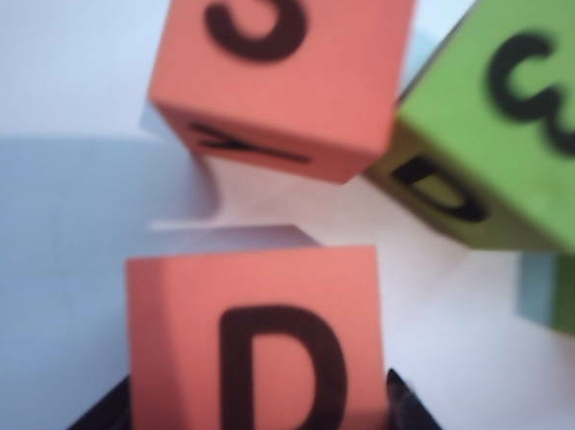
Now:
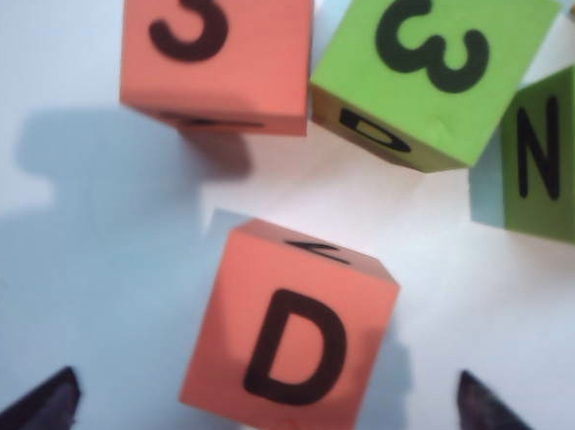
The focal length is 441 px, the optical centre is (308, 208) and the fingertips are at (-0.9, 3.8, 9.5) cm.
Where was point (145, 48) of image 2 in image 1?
[196, 33]
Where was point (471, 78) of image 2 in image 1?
out of view
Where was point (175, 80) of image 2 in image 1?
[226, 81]
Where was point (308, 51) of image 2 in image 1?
[400, 75]
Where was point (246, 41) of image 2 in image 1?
[326, 50]
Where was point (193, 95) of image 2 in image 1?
[246, 105]
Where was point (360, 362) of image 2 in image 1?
out of view
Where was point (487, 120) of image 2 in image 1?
out of view
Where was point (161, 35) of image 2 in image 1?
[219, 21]
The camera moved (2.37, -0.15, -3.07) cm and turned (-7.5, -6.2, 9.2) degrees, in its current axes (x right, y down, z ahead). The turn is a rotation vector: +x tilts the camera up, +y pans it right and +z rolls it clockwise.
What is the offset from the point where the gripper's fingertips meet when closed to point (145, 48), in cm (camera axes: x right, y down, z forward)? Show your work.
Same point in image 1: (196, 33)
Lens distortion: small
Without the rotation = (196, 33) rotated by (7.5, 6.2, -9.2) degrees = (208, -14)
Disparity in x = 208 - 145 = 63 px
Pixels from centre = 208 - 308 = -100 px
Depth = (focal length · move right - pixels from centre · move ahead) / disparity = (441 · 2.37 - (-100) · (-3.07)) / 63 = (1045.17 - 307) / 63 = 738.17 / 63 = 11.7 cm
Right of the camera = (x - centre x) · depth / focal length = (145 - 308) · 11.7 / 441 = -4.3 cm
Down from the camera = (y - centre y) · depth / focal length = (48 - 208) · 11.7 / 441 = -4.2 cm
Offset = (right, down, depth) - fingertips = (-4.3, -4.2, 11.7) - (-0.9, 3.8, 9.5) = (-3.4, -8.0, 2.2) cm
Between the fingers? no
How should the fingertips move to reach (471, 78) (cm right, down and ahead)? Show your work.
Same point in image 1: out of view, so can't triangulate
Depth by eye ≈ 11.8 cm
Right of the camera = (x - centre x) · depth / focal length = (471 - 308) · 11.8 / 441 = 4.4 cm
Down from the camera = (y - centre y) · depth / focal length = (78 - 208) · 11.8 / 441 = -3.5 cm
Offset = (right, down, depth) - fingertips = (4.4, -3.5, 11.8) - (-0.9, 3.8, 9.5) = (5.3, -7.3, 2.3) cm
Between the fingers? no
